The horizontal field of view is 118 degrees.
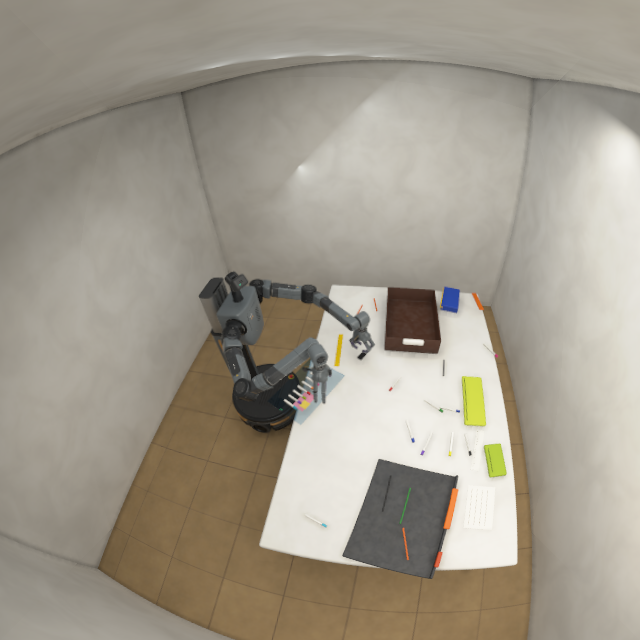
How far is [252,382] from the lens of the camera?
1.507m

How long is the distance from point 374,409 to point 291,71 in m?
2.777

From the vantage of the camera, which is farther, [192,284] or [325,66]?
[192,284]

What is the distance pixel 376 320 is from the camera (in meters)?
2.315

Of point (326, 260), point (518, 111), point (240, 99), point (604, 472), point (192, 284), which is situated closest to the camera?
point (604, 472)

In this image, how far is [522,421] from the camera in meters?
2.191

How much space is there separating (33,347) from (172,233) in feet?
5.592

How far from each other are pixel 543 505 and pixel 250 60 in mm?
3494

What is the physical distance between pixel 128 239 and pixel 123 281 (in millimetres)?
342

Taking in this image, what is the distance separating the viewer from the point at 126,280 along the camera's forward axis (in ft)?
7.023

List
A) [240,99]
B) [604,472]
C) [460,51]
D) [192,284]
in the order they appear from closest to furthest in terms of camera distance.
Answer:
[604,472] < [460,51] < [240,99] < [192,284]

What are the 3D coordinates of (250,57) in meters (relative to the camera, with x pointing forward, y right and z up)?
(1.244, -0.383, 1.445)

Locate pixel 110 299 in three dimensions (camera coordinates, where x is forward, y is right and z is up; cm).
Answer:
(198.6, -159.7, 15.6)

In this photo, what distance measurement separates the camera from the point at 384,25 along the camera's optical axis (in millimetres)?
737

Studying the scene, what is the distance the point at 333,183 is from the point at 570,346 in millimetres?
2465

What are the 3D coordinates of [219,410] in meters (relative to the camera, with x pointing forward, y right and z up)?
(2.693, -0.934, -0.841)

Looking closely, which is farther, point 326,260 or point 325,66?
point 326,260

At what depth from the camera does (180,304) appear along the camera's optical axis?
2.901 meters

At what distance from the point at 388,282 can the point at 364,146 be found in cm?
155.4

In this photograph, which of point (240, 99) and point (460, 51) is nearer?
point (460, 51)

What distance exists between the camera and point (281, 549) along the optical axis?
3.939 feet

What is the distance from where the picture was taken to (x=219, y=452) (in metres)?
2.372

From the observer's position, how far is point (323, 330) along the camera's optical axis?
7.515 ft
